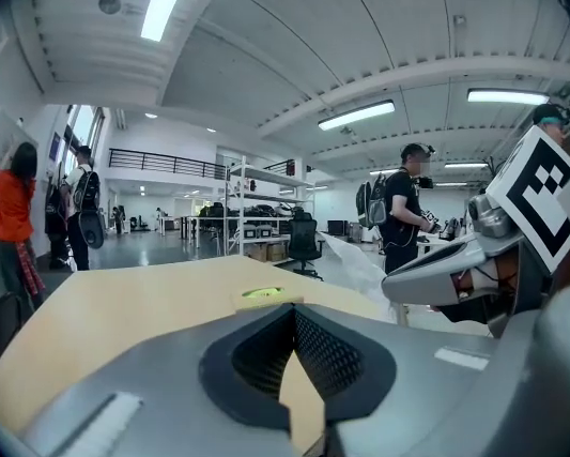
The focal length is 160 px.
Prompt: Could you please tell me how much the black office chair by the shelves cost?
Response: I'm sorry, but the chair's price can't be told from this photo.

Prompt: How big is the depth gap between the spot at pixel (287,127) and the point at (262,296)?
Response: My estimate is 2.48 m.

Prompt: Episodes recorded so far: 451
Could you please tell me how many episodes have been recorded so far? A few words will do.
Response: 451 episodes so far.

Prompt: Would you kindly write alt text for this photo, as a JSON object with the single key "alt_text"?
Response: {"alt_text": "Wide-angle view from a gripper over a light wooden table in a large white workspace, with people wearing backpacks, metal shelves and ceiling lights in the background."}

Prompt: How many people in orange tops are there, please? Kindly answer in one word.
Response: One

